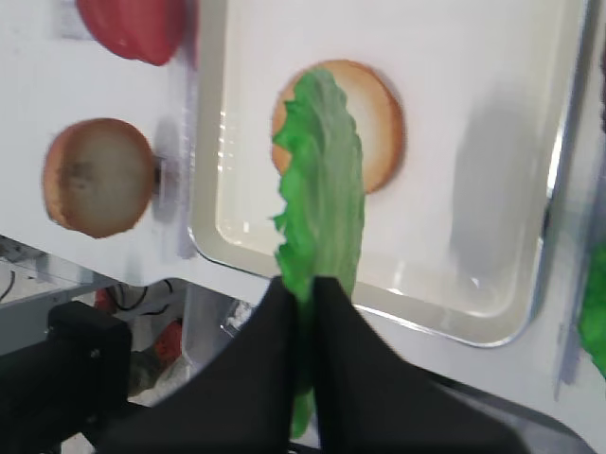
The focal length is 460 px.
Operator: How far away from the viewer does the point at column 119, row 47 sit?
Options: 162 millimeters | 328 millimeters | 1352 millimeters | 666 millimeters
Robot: 328 millimeters
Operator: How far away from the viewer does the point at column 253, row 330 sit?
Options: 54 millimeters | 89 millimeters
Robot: 89 millimeters
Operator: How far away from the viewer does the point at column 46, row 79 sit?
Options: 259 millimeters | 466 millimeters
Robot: 466 millimeters
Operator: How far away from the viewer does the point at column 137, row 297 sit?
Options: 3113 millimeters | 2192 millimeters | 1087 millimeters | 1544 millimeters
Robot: 1544 millimeters
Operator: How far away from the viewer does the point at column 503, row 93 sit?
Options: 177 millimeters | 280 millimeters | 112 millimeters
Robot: 280 millimeters
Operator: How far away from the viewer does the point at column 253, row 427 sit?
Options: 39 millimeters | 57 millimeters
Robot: 57 millimeters
